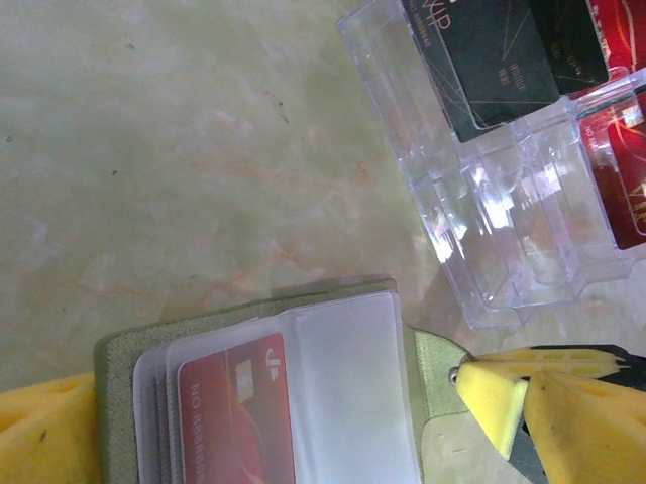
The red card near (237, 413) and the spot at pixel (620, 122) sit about 250 mm from each other.
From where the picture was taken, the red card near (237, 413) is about 104 mm away.
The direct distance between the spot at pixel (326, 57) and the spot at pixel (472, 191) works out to 116 mm.
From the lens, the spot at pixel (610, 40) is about 212 mm away.
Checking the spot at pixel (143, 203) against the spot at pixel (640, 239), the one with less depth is the spot at pixel (143, 203).
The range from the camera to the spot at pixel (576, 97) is 222 mm.
